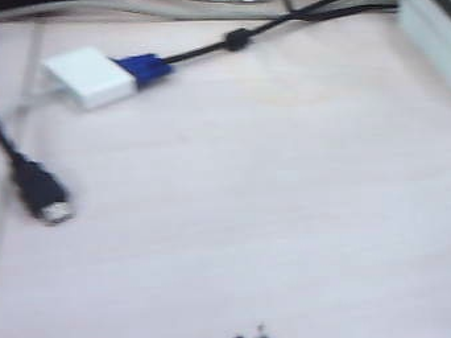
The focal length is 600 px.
Lengthwise, the black plug near (44, 197) comes in at around 4.5 centimetres.
